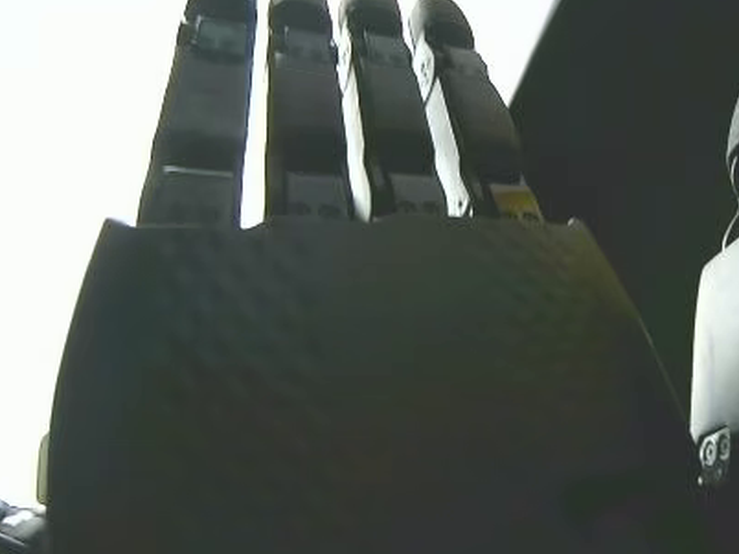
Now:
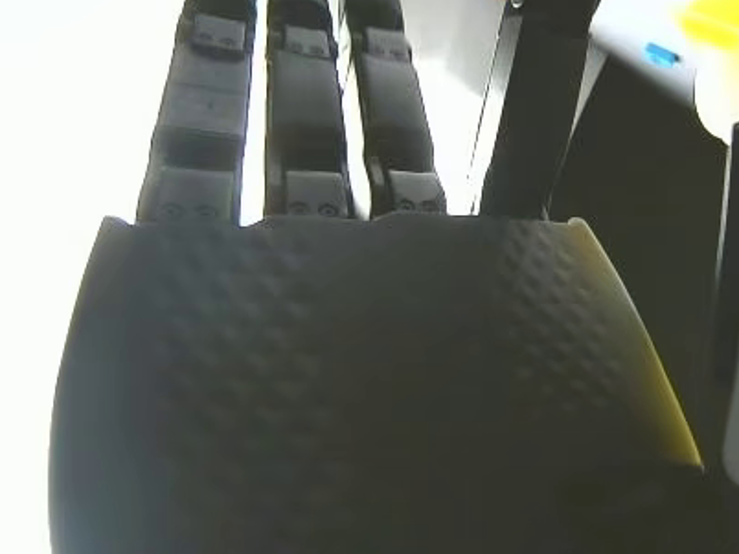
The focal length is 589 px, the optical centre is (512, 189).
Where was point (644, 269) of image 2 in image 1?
[660, 91]
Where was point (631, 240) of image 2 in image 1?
[647, 62]
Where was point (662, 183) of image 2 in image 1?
[679, 4]
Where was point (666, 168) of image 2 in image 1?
out of view
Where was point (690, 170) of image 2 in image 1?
out of view
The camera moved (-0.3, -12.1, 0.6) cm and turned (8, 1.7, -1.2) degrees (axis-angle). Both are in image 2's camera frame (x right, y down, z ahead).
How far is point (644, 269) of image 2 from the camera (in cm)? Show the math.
In image 1: (660, 91)
Lens distortion: small
Corrected for the turn = (660, 91) rotated by (-8, -1.7, 1.2) degrees = (641, 177)
Disparity in y = 177 - 269 = -92 px
Pixels from centre = 177 - 189 = -12 px
Depth = (focal length * move down - pixels from centre * move ahead) / disparity = (589 * (-12.1) - (-12) * 0.6) / (-92) = (-7126.9 - (-7.2)) / (-92) = -7119.7 / (-92) = 77.4 cm
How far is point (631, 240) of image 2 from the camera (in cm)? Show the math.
In image 1: (647, 62)
Lens distortion: small
Corrected for the turn = (647, 62) rotated by (-8, -1.7, 1.2) degrees = (628, 149)
Disparity in y = 149 - 240 = -91 px
Pixels from centre = 149 - 189 = -40 px
Depth = (focal length * move down - pixels from centre * move ahead) / disparity = (589 * (-12.1) - (-40) * 0.6) / (-91) = (-7126.9 - (-24)) / (-91) = -7102.9 / (-91) = 78.1 cm
